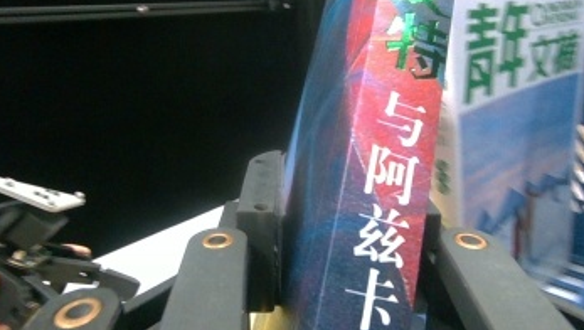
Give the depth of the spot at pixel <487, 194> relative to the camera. Estimated at 24.0 centimeters.
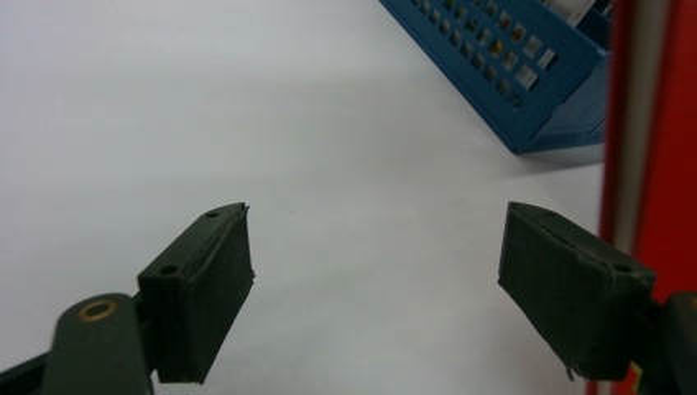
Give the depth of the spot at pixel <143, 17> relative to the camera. Estimated at 24.3 centimeters.
